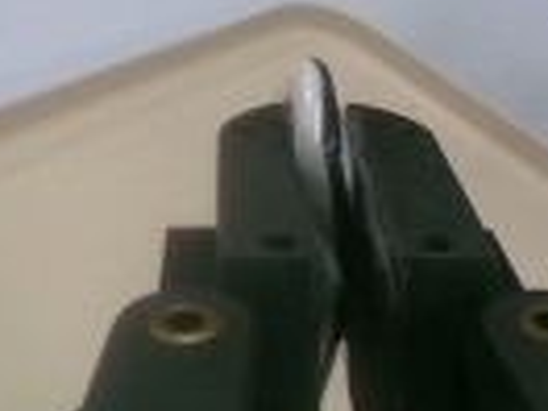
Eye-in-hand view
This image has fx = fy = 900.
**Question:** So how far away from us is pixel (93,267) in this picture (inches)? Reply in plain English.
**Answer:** Approximately 10.0 in.

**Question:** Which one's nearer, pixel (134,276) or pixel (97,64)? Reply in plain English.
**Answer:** Pixel (134,276) is in front.

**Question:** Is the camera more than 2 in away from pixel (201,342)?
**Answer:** Yes.

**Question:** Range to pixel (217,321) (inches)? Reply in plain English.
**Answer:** 2.8 in or so.

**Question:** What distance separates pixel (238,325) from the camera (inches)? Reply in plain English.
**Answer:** It's roughly 2.8 in from the lens.

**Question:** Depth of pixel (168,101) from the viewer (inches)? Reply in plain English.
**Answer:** About 12.8 in from the camera.

